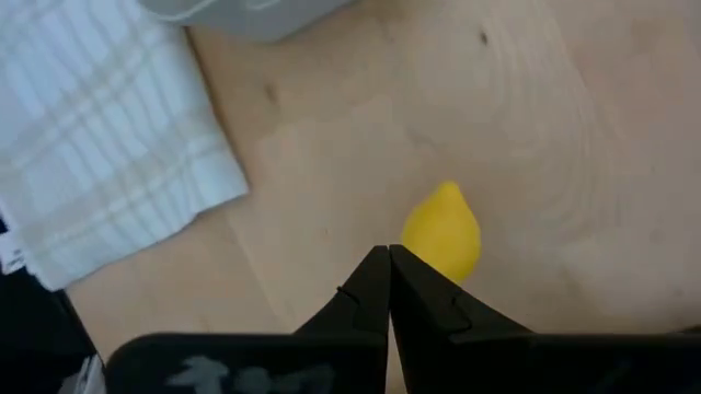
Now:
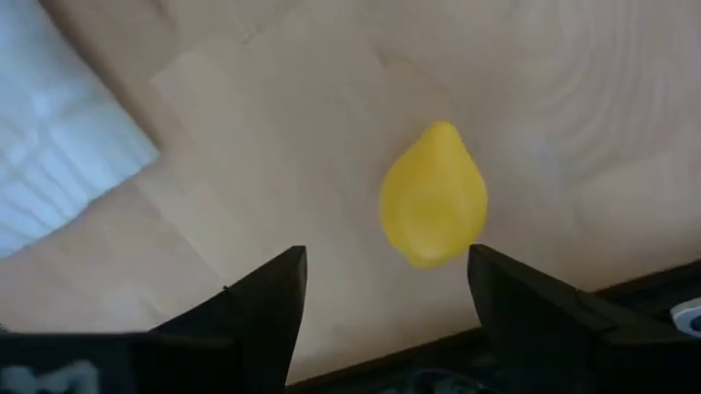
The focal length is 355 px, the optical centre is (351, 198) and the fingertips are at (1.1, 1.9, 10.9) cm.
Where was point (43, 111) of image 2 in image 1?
[192, 150]
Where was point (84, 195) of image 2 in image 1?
[195, 209]
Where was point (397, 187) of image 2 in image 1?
[418, 228]
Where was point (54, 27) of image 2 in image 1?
[209, 105]
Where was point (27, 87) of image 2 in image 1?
[186, 136]
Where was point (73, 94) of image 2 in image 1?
[209, 144]
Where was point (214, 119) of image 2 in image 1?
[291, 171]
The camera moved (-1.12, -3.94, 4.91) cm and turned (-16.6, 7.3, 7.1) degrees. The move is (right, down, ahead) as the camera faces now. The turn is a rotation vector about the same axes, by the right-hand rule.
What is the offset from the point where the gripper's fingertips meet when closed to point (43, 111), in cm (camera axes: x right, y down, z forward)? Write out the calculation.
Same point in image 1: (192, 150)
Lens distortion: small
Corrected for the turn = (192, 150) rotated by (16.6, -7.3, -7.1) degrees = (105, 57)
Disparity in x = 105 - 43 = 62 px
Pixels from centre = 105 - 351 = -246 px
Depth = (focal length * move right - pixels from centre * move ahead) / disparity = (355 * (-1.12) - (-246) * 4.91) / 62 = (-397.6 - (-1207.86)) / 62 = 810.26 / 62 = 13.1 cm
Right of the camera ≈ -11.5 cm
Down from the camera ≈ -3.3 cm
Offset = (right, down, depth) - fingertips = (-11.5, -3.3, 13.1) - (1.1, 1.9, 10.9) = (-12.6, -5.2, 2.2) cm
Between the fingers? no
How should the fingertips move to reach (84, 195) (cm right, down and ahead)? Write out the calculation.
Same point in image 1: (195, 209)
Lens distortion: small
Corrected for the turn = (195, 209) rotated by (16.6, -7.3, -7.1) degrees = (128, 126)
Disparity in y = 126 - 195 = -69 px
Pixels from centre = 126 - 198 = -72 px
Depth = (focal length * move down - pixels from centre * move ahead) / disparity = (355 * (-3.94) - (-72) * 4.91) / (-69) = (-1398.7 - (-353.52)) / (-69) = -1045.18 / (-69) = 15.1 cm
Right of the camera ≈ -11.5 cm
Down from the camera ≈ -0.1 cm
Offset = (right, down, depth) - fingertips = (-11.5, -0.1, 15.1) - (1.1, 1.9, 10.9) = (-12.6, -2.0, 4.2) cm
Between the fingers? no
